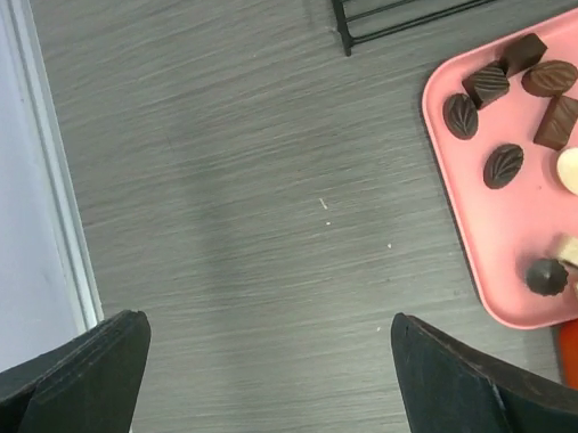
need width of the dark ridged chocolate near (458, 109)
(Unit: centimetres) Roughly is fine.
My estimate is 2 cm.
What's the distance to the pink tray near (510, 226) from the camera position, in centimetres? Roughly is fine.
35 cm or so.
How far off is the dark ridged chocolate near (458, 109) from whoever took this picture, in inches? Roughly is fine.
Around 13 in.
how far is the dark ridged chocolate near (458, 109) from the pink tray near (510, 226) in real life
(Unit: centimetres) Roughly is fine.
Somewhere around 10 cm.
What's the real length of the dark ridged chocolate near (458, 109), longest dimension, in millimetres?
Approximately 35 mm.
